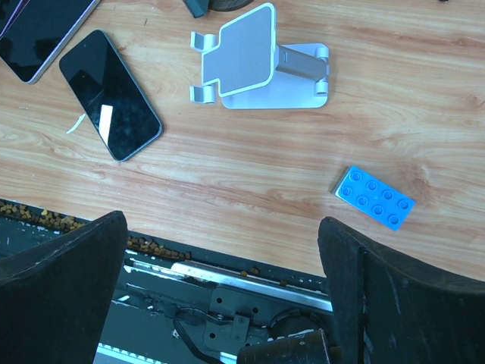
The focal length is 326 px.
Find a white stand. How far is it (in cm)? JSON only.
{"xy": [256, 57], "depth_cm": 26.0}
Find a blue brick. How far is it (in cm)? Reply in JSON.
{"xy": [373, 198], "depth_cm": 29.4}
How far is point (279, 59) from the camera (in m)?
0.273
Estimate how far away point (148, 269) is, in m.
0.376
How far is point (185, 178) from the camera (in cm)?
36.5
